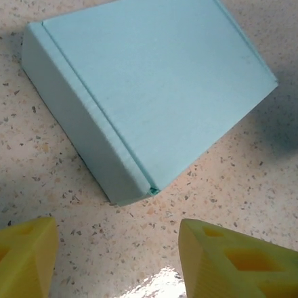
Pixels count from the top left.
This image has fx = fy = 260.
Lateral offset, tool tip to the box at (x=148, y=94)?
=> Right: 1.6 centimetres.
Question for the scene: gripper goes 5 centimetres ahead in its facing direction — is the box at (x=148, y=94) still beyond it? Answer yes or no.
=> Yes.
